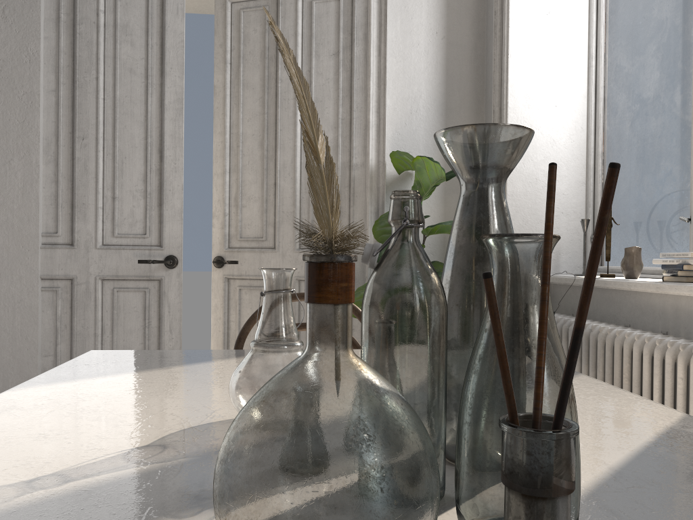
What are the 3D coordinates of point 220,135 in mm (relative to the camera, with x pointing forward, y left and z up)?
(3875, 815, 835)

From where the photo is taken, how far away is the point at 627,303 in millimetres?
2598

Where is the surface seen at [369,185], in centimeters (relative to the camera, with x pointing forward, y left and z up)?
(356, -14, 47)

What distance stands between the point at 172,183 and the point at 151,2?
1.05 meters

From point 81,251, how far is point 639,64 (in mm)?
3118

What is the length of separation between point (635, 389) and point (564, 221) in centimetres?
132

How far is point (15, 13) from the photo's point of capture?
11.0 feet

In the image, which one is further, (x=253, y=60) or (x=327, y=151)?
(x=253, y=60)

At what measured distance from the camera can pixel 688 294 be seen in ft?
6.93

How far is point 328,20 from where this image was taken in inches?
145

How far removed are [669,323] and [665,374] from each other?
349 millimetres

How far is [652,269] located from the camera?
9.12 feet

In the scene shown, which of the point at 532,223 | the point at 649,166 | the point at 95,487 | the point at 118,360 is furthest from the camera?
the point at 532,223

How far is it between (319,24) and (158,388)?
3.14 m

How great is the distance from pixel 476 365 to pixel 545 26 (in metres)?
3.30

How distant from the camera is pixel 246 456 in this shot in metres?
0.37

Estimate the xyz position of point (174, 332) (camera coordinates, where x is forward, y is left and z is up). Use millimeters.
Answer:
(3488, 1001, -393)

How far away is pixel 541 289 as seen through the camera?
0.94ft

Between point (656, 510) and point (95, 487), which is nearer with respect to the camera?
point (656, 510)

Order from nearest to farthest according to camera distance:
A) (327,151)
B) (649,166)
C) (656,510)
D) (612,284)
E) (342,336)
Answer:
(342,336)
(327,151)
(656,510)
(612,284)
(649,166)

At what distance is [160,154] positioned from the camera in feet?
11.4

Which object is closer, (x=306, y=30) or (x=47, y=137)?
(x=47, y=137)

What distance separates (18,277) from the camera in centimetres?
337
